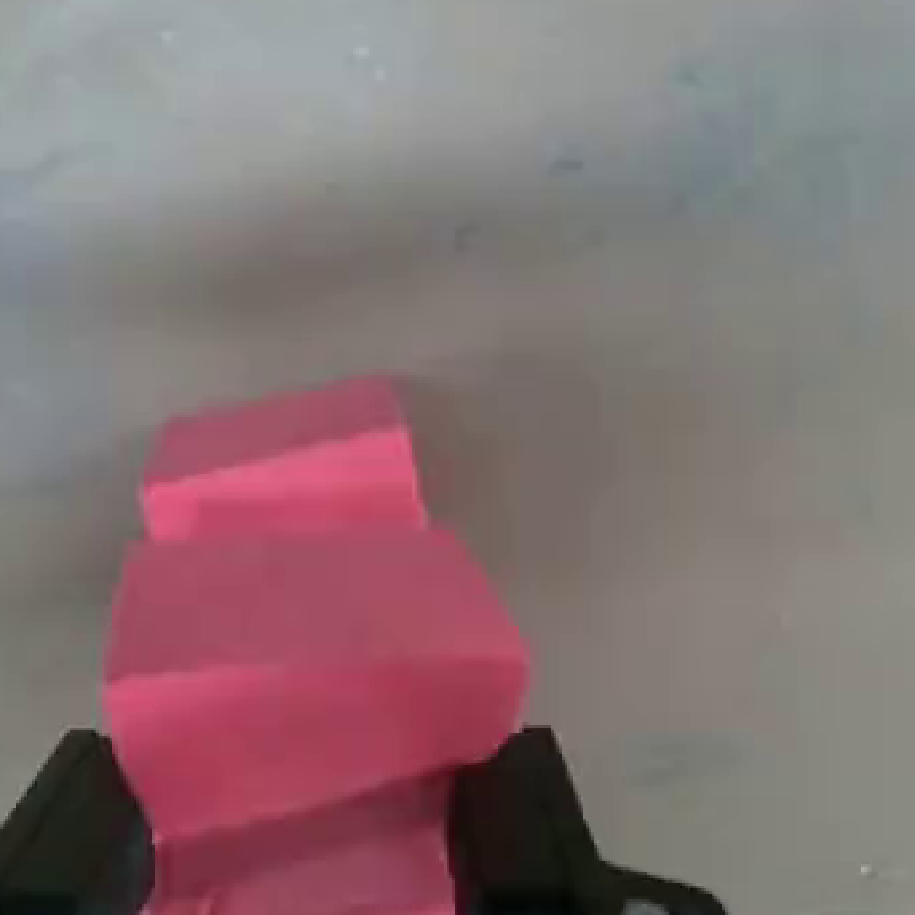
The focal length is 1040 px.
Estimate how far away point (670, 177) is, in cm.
28.4
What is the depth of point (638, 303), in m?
0.292
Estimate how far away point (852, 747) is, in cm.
33.7
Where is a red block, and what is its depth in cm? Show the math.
Position in the image: (319, 458)
Edge pixels: (148, 465), (410, 451)
Apparent span = √((410 - 148)² + (465 - 451)²) = 262 px
True span ≈ 6.3 cm
Distance = focal length · true span / apparent span = 1040 · 6.3 / 262 = 25.0 cm
